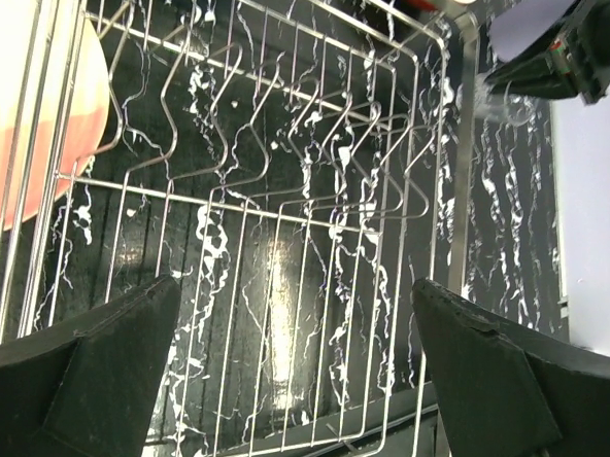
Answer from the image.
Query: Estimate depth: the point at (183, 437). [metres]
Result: It's 0.306 metres away.
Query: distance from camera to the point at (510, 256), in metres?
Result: Its depth is about 0.556 metres.
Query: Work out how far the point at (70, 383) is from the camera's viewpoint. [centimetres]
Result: Depth: 7.6 centimetres.
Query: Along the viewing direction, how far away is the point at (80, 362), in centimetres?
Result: Looks like 7.9 centimetres.
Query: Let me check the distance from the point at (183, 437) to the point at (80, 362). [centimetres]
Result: approx 26.9 centimetres
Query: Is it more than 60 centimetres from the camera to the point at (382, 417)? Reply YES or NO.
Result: NO
